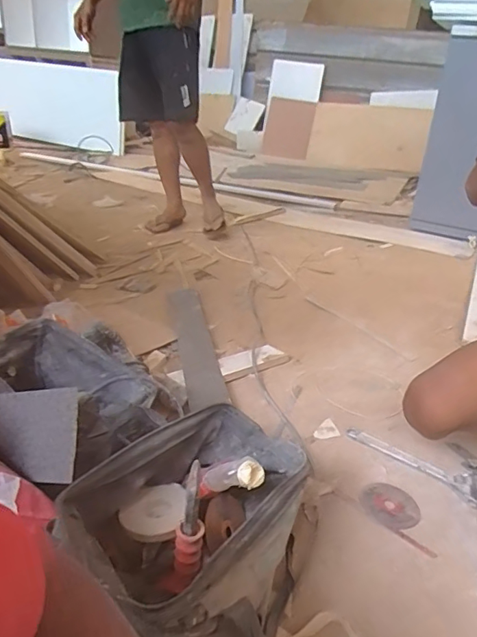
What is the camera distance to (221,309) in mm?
1565

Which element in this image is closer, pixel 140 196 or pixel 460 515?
pixel 460 515

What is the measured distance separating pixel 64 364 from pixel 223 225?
4.530ft

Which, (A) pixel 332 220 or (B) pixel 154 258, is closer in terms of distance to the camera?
(B) pixel 154 258

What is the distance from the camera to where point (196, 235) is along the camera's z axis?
2257 mm

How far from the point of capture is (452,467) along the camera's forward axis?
89.5cm

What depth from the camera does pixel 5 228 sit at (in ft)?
4.844

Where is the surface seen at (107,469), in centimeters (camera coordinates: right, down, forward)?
(-15.6, 18.0, 60.0)

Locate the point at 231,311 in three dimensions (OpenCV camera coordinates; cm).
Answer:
(-1.9, -2.3, 156.3)

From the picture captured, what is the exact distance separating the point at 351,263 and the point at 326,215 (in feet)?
2.771

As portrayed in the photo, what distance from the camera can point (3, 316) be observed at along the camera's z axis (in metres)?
1.153

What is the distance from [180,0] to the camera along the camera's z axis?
70.27 inches

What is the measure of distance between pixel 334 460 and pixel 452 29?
2.085m

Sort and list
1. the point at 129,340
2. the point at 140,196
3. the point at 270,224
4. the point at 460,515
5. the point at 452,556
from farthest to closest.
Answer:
the point at 140,196 > the point at 270,224 > the point at 129,340 > the point at 460,515 > the point at 452,556

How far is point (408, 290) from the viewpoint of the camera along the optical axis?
168.5cm

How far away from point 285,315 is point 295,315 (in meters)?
0.030

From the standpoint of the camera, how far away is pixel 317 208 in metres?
2.864

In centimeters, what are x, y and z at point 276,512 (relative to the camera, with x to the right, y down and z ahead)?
(4.8, 24.3, 62.2)

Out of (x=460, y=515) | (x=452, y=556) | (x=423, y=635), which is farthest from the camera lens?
(x=460, y=515)

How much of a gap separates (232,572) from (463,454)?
0.596 metres

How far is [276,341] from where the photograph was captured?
1.368 meters

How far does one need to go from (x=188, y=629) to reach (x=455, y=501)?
54.0 centimetres

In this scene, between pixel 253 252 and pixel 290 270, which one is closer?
pixel 290 270
